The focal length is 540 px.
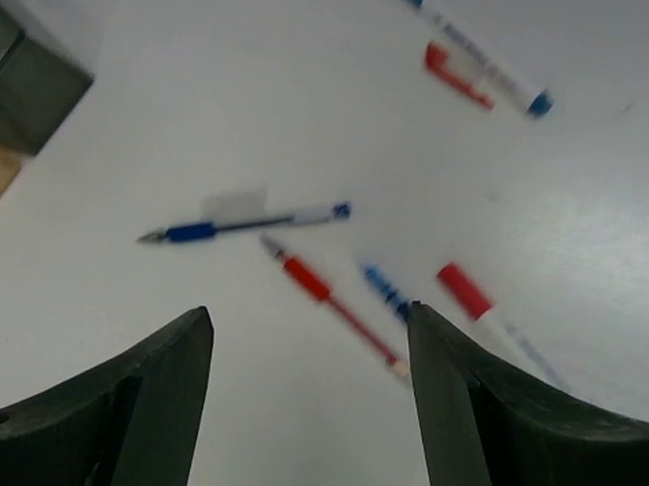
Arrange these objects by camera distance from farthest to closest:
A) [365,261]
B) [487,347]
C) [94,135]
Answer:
[94,135]
[365,261]
[487,347]

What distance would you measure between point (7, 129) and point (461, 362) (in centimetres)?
34.9

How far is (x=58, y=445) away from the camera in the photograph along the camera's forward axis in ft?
0.213

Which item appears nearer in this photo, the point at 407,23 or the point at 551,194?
the point at 551,194

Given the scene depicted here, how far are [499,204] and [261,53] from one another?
17.2 cm

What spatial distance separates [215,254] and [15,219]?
163mm

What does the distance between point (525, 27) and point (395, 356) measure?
0.612 feet

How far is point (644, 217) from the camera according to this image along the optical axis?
253 mm

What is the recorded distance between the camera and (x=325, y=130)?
31.3 centimetres

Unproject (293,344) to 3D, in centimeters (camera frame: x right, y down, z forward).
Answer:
(-1.7, 5.6, 29.8)

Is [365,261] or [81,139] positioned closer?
[365,261]

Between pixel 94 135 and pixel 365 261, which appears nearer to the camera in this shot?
pixel 365 261

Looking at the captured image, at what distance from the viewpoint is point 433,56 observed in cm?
29.7

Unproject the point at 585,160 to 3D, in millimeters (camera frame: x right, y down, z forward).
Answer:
(129, -41, 265)

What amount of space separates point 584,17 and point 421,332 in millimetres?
232

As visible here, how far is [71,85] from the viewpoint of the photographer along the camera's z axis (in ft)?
1.178

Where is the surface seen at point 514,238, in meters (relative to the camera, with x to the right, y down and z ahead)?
(0.095, -0.002, 0.270)

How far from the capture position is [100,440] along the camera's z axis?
0.251ft

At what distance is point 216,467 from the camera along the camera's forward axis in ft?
0.988

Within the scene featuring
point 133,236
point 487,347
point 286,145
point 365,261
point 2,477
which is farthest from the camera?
point 133,236

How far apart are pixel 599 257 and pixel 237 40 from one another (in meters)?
0.246

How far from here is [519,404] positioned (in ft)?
0.262

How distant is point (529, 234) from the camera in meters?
0.268
